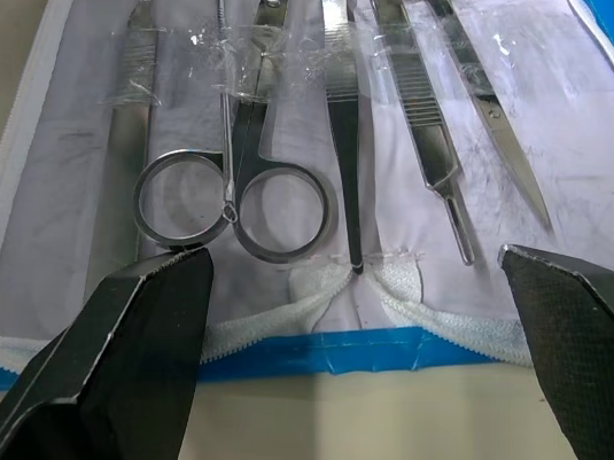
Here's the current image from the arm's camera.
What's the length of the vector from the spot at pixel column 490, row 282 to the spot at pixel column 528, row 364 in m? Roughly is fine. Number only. 0.02
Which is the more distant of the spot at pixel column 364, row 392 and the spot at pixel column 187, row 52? spot at pixel column 187, row 52
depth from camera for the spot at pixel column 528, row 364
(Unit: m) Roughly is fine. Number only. 0.09
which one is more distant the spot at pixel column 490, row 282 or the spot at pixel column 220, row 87 spot at pixel column 220, row 87
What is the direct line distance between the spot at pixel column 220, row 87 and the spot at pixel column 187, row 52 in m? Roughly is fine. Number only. 0.02
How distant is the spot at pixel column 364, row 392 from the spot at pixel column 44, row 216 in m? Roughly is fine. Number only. 0.08
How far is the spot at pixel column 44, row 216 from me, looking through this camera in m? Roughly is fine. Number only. 0.11
